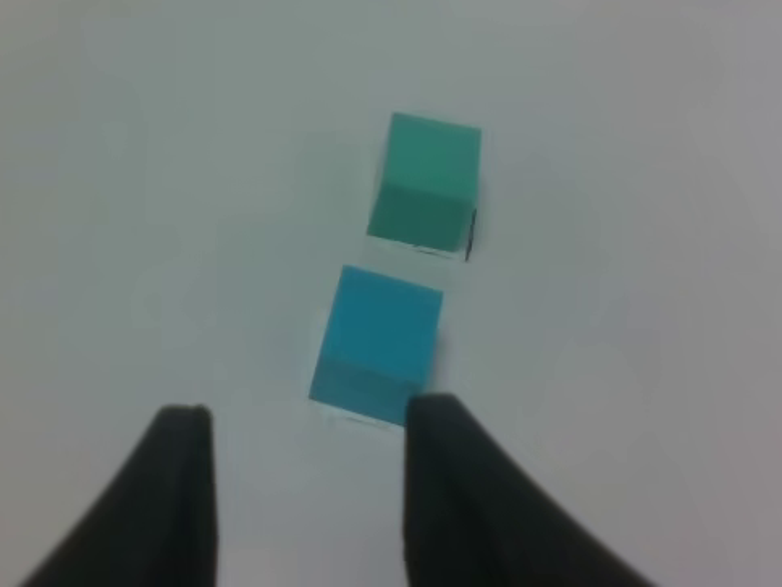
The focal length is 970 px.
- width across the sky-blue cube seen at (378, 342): 0.04 metres.
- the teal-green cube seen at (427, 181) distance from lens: 0.40 metres.
